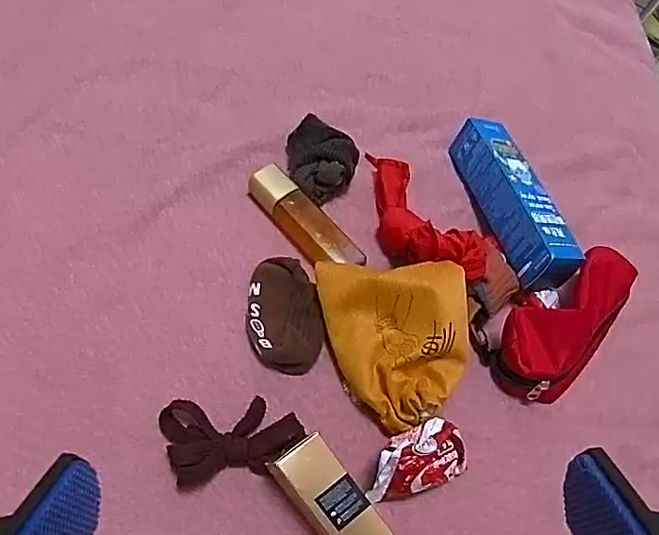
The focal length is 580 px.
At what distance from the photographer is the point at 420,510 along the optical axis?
0.416m

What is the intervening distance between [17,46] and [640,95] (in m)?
0.858

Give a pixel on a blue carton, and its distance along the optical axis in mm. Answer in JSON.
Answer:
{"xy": [514, 205], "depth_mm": 506}

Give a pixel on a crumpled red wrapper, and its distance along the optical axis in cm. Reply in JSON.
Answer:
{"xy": [424, 464], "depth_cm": 38.7}

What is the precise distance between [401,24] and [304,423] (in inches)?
20.44

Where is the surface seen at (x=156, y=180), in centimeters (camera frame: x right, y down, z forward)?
(-15.8, -8.1, 50.9)

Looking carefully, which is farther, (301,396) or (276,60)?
(276,60)

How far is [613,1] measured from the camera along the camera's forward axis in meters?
0.908

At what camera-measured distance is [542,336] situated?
0.451 metres

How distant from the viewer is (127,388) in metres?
0.420

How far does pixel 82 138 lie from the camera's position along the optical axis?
518mm

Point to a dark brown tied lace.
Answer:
[222,441]

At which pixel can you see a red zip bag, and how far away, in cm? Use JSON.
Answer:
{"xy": [561, 323], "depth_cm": 45.4}

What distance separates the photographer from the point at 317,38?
0.645 metres

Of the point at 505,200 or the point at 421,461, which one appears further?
the point at 505,200

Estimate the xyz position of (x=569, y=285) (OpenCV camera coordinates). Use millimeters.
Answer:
(223, 15, 505)

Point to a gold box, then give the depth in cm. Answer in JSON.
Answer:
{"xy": [344, 516], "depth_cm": 36.0}

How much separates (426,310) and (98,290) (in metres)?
0.266

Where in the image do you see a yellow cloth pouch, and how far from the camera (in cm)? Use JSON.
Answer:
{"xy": [401, 342], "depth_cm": 44.2}

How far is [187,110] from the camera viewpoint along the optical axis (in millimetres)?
555

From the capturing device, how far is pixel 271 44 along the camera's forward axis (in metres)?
0.624

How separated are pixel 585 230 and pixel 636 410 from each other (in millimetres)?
205
